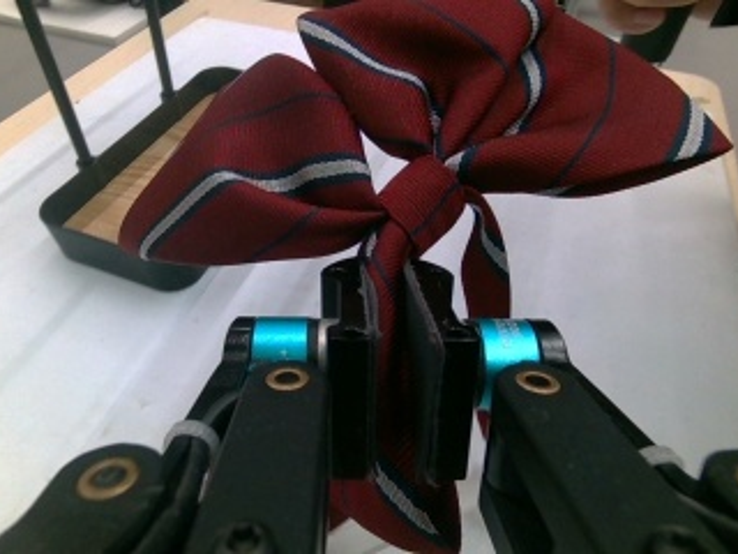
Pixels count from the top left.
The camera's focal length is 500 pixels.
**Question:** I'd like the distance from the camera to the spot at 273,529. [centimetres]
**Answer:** 4.6 centimetres

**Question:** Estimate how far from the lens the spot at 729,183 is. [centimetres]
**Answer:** 38.3 centimetres

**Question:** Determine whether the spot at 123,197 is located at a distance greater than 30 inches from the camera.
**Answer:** no

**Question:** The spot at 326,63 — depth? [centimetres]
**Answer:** 9.6 centimetres

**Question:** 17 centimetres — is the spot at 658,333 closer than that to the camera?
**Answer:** no

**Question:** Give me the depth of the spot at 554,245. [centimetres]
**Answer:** 32.3 centimetres

